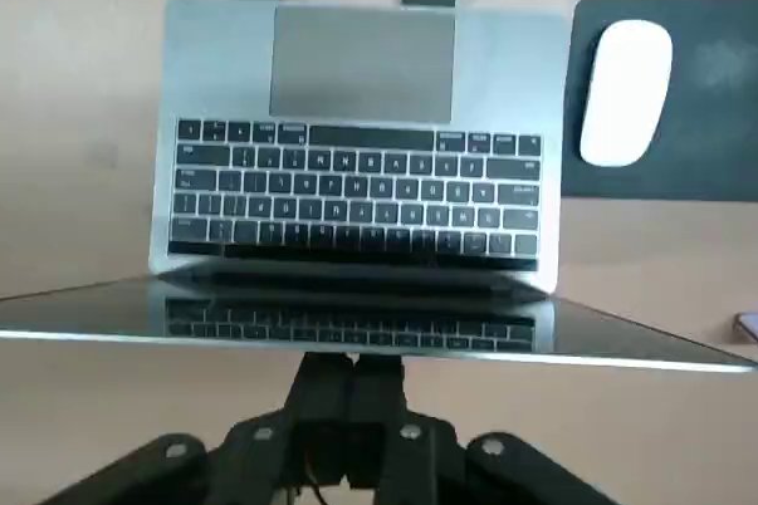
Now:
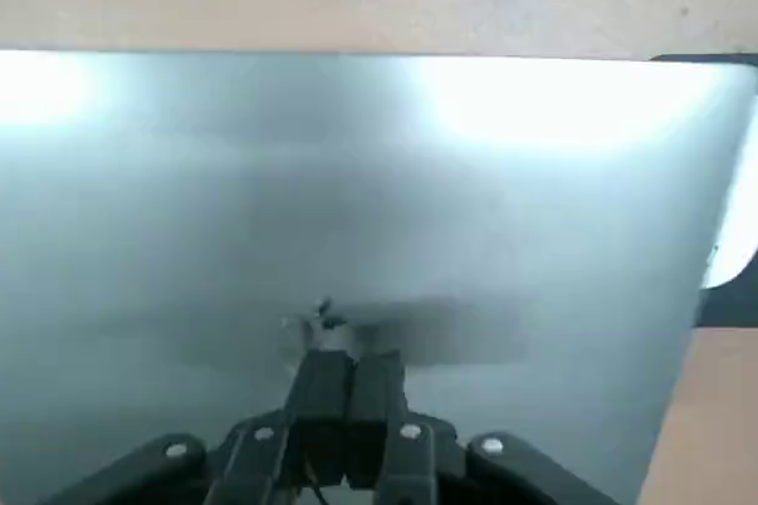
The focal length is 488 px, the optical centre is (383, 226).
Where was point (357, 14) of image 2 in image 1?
out of view
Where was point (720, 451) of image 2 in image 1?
[642, 299]
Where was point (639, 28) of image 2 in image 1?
out of view
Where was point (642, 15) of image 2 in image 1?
out of view
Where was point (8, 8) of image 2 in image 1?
out of view
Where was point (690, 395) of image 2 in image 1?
[619, 252]
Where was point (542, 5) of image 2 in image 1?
out of view
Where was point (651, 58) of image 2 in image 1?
out of view
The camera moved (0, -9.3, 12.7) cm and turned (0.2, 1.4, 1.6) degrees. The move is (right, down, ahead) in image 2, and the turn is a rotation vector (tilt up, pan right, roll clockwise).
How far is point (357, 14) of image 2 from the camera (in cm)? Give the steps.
Same point in image 1: out of view, so can't triangulate
Estimated depth ≈ 25.2 cm
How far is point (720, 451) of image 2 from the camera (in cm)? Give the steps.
Same point in image 1: (642, 299)
Lens distortion: small
Corrected for the turn = (642, 299) rotated by (-0.2, -1.4, -1.6) degrees = (629, 293)
Parallax in y = 293 - 451 = -158 px
Pixels from centre = 293 - 226 = 67 px
Depth = (focal length * move down - pixels from centre * move ahead) / parallax = (488 * (-9.3) - 67 * 12.7) / (-158) = (-4538.4 - 850.9) / (-158) = -5389.3 / (-158) = 34.1 cm
